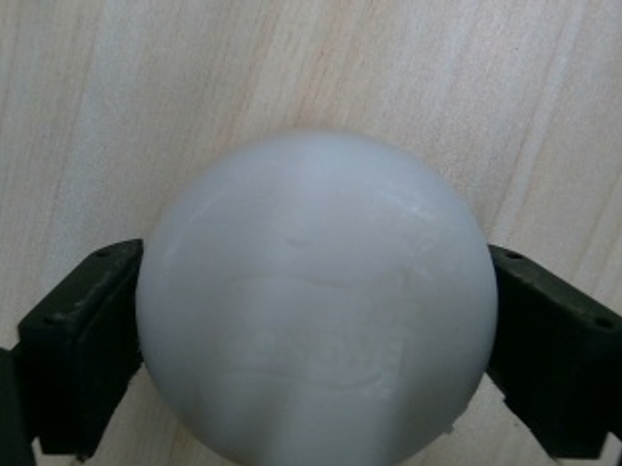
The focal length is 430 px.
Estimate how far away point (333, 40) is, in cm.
9.8
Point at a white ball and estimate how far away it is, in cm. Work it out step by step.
Pixel: (317, 297)
Edges: (138, 304), (495, 304)
Size in pixels = 495 − 138 = 357 px
True size ≈ 6.3 cm
Distance from the camera = focal length × true size / size in pixels = 430 × 6.3 / 357 = 7.6 cm
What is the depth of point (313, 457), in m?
0.072
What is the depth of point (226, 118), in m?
0.102
